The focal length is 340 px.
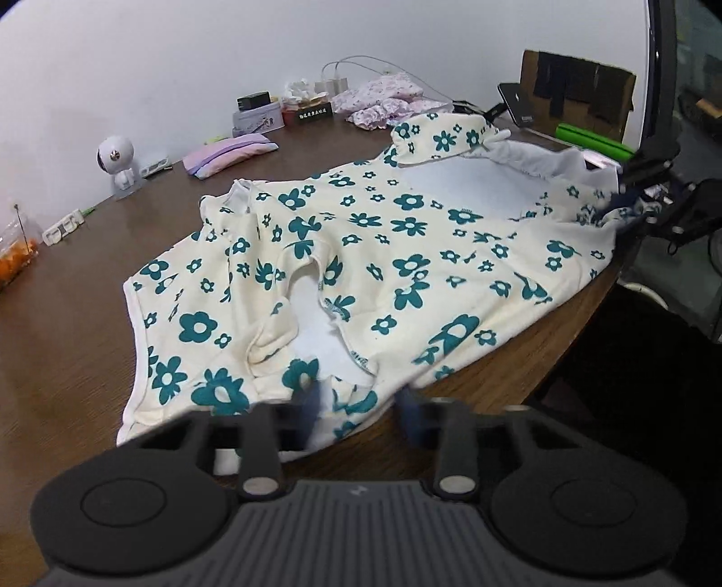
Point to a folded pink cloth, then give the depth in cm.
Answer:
[227, 151], 50.8 cm

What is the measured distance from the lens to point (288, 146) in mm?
545

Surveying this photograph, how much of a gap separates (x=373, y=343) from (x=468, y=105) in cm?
63.2

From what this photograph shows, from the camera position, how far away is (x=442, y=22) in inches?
30.94

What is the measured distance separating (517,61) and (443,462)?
155.6cm

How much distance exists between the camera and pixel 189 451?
6.8 centimetres

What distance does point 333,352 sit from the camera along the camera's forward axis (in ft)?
0.621

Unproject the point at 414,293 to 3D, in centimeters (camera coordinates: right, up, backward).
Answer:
(3.3, 0.8, -21.3)

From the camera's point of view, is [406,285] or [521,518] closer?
[521,518]

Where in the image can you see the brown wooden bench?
(67, 316)

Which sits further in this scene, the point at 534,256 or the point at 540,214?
the point at 540,214

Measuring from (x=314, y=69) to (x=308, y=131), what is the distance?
0.270m

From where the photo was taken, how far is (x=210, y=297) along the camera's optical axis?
23.2 cm

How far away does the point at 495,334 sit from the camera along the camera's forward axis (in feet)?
0.619

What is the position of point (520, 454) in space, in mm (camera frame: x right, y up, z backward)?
(37, -34, -67)

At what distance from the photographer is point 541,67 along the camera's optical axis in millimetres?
768

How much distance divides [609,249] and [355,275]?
0.216m

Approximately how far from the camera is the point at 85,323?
253 millimetres

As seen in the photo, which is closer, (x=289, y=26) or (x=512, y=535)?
(x=512, y=535)

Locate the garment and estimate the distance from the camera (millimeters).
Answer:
(384, 252), 253 millimeters
